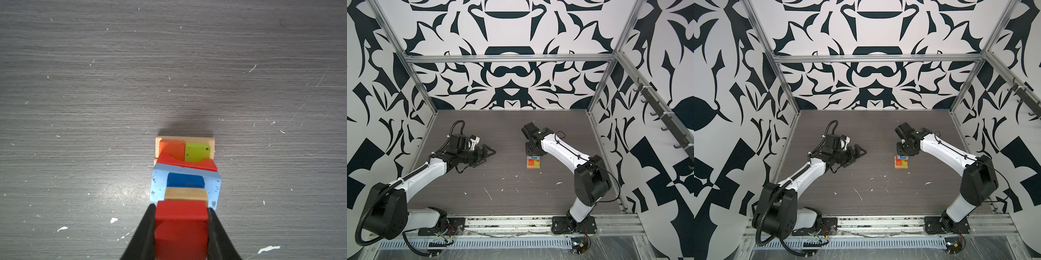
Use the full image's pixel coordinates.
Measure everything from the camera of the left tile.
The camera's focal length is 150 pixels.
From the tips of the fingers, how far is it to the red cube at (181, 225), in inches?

0.8 in.

